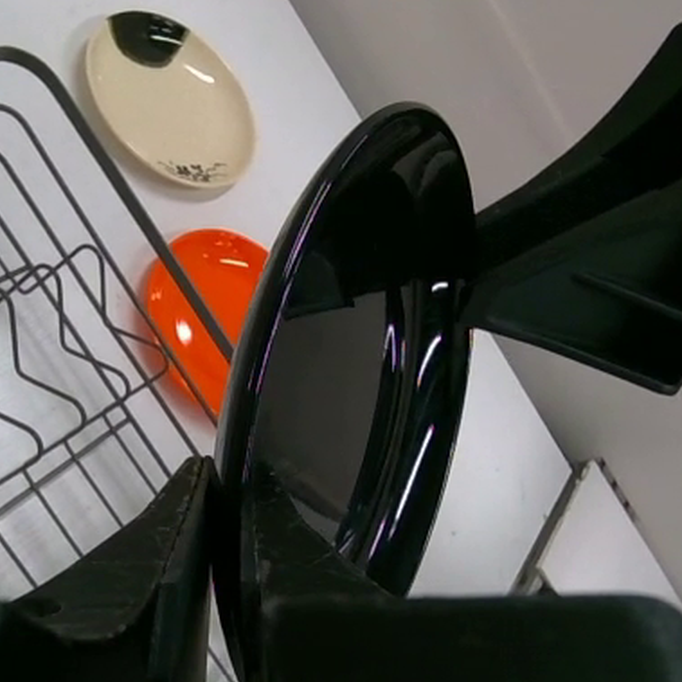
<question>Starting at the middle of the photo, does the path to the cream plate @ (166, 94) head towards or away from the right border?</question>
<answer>Away from</answer>
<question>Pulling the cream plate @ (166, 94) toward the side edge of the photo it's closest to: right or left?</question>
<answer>Left</answer>
